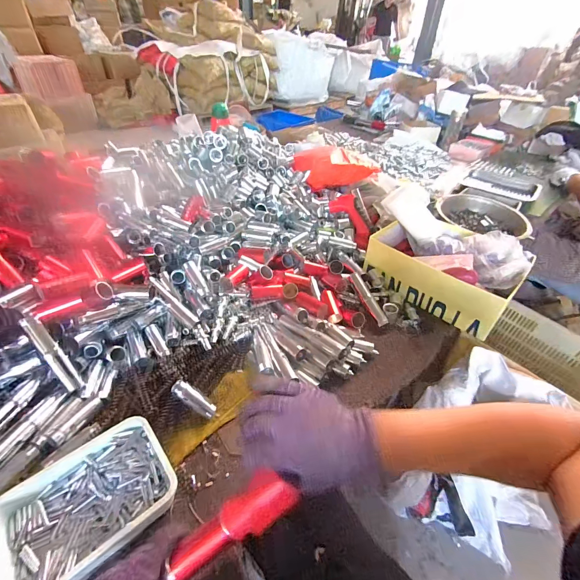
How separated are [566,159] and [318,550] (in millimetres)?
1513

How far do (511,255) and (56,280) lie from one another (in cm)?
81.2

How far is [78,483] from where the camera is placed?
15.34 inches

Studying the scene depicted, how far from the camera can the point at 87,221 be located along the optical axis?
569 mm

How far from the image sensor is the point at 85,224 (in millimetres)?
564

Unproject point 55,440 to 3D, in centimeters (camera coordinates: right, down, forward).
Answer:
(-30.6, 19.6, 41.5)

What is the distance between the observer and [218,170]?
0.713 metres

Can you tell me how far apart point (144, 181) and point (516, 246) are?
77.7cm

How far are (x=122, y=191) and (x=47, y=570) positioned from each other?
0.588 metres

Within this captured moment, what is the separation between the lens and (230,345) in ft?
1.768

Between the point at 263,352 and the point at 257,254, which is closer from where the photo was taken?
the point at 263,352

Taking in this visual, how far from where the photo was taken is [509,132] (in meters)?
1.434

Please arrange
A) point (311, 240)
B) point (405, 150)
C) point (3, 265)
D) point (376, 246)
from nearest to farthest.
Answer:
point (3, 265) → point (376, 246) → point (311, 240) → point (405, 150)

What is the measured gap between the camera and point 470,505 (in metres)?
0.782

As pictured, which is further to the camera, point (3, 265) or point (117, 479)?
point (3, 265)

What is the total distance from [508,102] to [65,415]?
193.4cm

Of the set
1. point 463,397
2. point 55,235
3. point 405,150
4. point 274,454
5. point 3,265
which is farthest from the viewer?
point 405,150

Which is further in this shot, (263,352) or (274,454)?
(263,352)

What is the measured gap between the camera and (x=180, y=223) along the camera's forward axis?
0.627m

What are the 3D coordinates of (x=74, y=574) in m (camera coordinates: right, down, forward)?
(-0.208, 0.275, 0.312)

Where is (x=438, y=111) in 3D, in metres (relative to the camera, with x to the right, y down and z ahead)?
(0.752, -0.904, 1.523)

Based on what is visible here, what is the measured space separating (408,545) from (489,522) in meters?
0.210

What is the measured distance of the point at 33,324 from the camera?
0.446m
